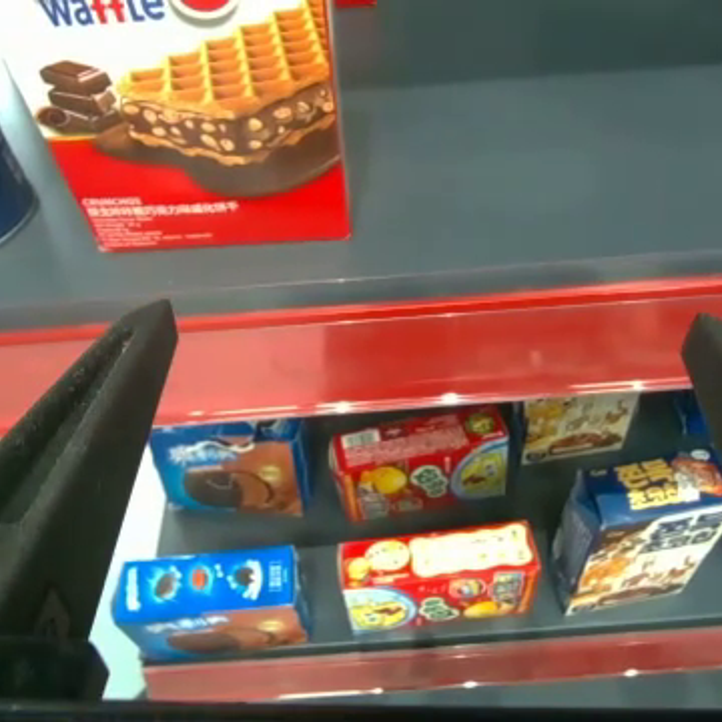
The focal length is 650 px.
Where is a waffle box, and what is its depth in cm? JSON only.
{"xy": [179, 89], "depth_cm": 19.2}
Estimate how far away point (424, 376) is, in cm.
23.5
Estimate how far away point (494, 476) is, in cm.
61.3
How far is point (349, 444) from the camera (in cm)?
58.2
